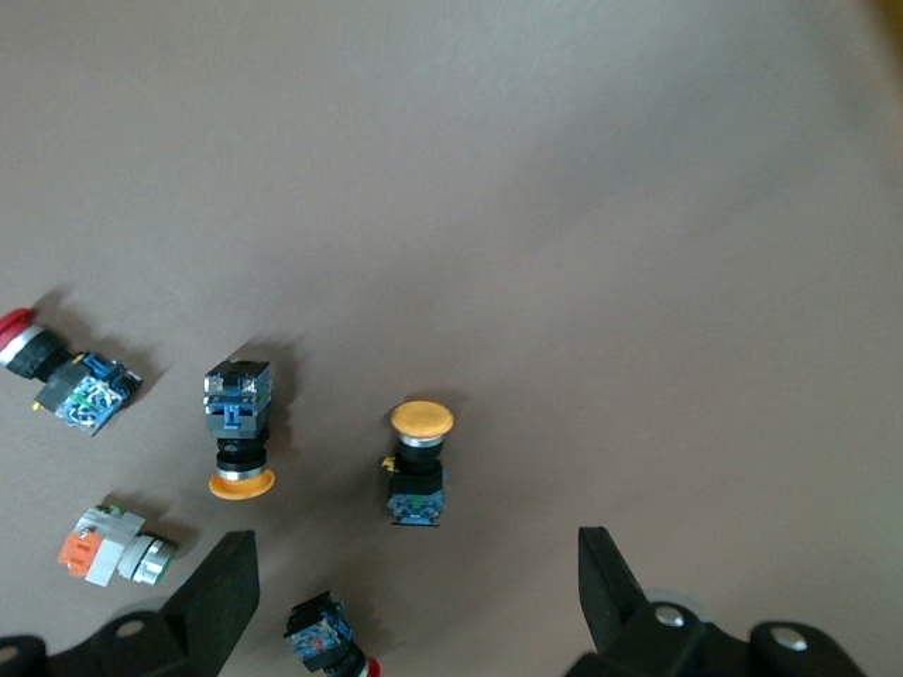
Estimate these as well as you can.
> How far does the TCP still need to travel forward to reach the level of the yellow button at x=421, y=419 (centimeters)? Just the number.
17
